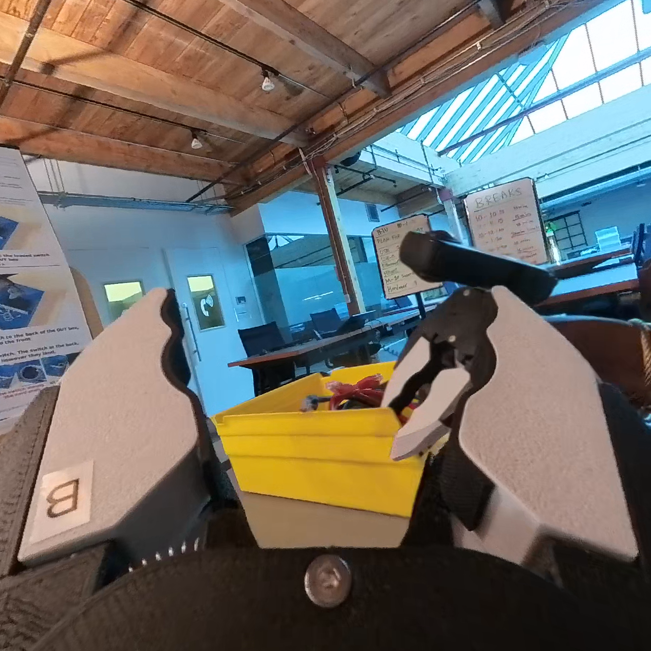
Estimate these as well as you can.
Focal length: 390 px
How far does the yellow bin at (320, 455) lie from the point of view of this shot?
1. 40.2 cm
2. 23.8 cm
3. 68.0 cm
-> 1
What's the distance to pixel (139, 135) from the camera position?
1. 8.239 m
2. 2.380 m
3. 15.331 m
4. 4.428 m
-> 4
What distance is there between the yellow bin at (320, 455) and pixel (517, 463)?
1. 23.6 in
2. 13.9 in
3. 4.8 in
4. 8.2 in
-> 2
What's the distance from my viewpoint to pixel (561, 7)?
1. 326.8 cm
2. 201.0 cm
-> 1
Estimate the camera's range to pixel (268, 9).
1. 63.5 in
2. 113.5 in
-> 2
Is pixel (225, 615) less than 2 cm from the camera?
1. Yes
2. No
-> 2
